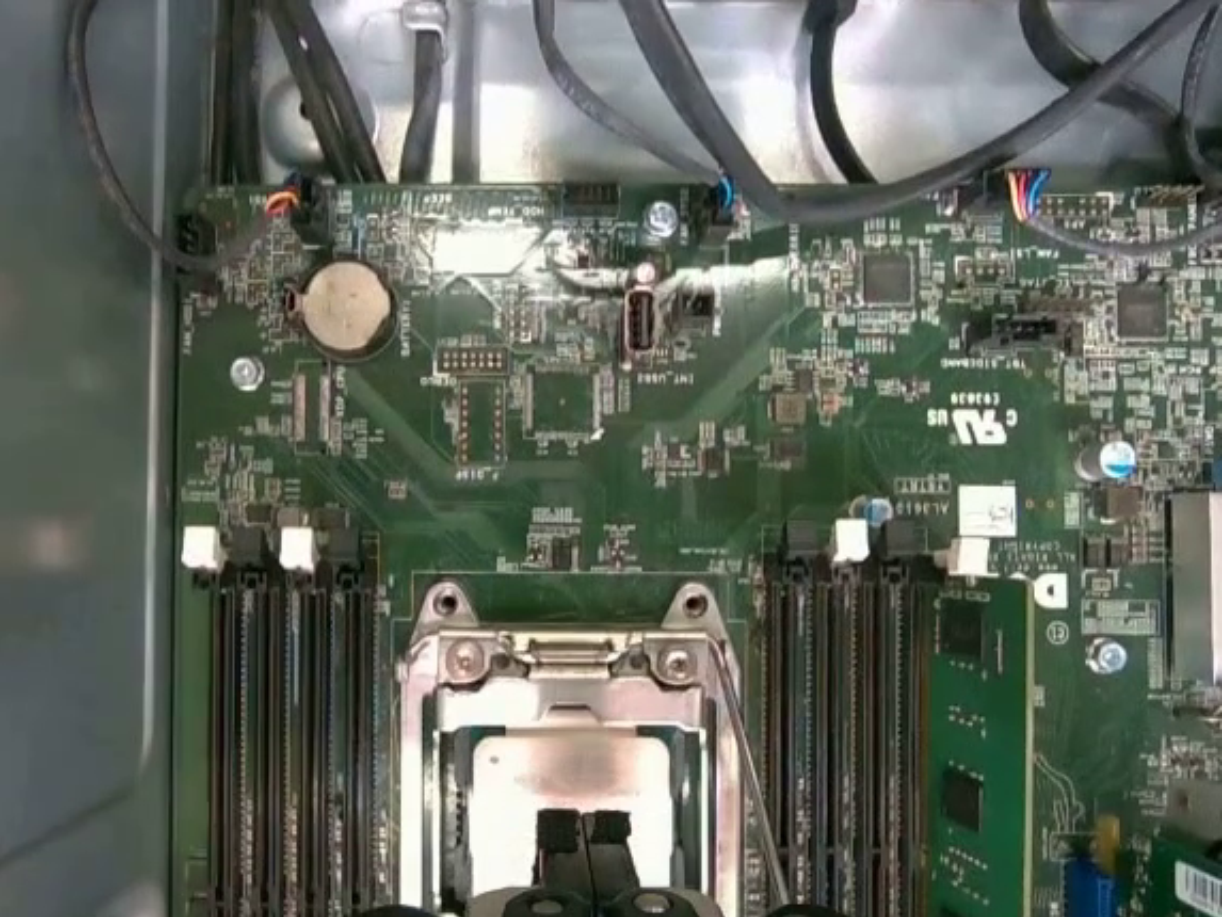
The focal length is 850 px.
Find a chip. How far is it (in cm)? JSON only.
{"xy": [1144, 310], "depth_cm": 19.0}
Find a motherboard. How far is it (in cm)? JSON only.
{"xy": [570, 480], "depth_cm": 19.2}
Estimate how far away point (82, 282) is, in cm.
15.9
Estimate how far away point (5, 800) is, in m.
0.137
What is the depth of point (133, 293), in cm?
17.9
